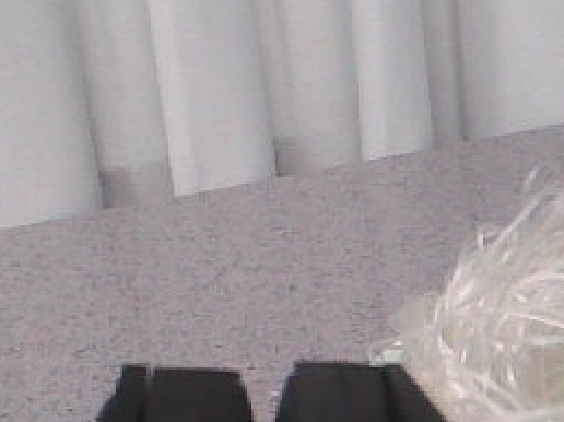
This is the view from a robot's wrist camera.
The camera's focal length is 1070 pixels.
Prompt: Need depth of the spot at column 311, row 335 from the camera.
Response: 51.3 cm.

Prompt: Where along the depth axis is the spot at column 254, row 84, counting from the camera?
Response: 71.2 cm.

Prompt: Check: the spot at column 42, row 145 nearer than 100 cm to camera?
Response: Yes.

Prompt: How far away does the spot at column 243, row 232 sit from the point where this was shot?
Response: 63.8 cm.

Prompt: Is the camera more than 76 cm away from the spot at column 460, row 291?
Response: No.

